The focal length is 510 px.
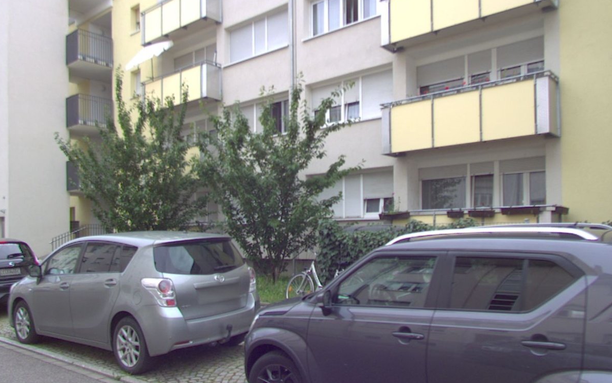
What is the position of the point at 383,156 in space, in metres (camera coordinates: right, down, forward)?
(2.11, -0.92, 14.30)

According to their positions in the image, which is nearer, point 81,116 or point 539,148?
point 539,148

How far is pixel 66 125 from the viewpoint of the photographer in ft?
74.2

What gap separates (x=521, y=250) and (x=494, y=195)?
34.1 ft

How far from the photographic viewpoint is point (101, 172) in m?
15.0

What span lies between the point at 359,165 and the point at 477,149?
10.8ft

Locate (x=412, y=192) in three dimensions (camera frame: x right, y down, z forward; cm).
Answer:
(286, 4, 1403)

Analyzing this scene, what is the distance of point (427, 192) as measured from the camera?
14.6 m

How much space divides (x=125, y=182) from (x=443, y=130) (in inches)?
387

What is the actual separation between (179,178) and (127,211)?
192cm

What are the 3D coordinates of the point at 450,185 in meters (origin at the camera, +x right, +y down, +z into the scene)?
(3.90, -0.15, 14.14)

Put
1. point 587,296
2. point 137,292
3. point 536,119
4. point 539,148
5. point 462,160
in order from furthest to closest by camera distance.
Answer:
point 462,160 → point 539,148 → point 536,119 → point 137,292 → point 587,296

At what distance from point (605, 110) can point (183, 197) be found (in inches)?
469

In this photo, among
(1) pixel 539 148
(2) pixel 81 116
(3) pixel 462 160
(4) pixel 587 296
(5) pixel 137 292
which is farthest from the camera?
(2) pixel 81 116

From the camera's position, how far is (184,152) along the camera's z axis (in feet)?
58.1

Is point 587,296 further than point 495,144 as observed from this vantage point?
No

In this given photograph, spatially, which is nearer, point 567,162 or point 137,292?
point 137,292

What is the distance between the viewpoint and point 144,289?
5623 millimetres

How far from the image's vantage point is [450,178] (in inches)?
556

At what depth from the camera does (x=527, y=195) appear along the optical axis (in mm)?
12566

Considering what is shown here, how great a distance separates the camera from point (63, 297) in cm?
656

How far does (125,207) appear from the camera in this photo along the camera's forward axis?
14.7 m

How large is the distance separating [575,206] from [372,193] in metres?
5.26
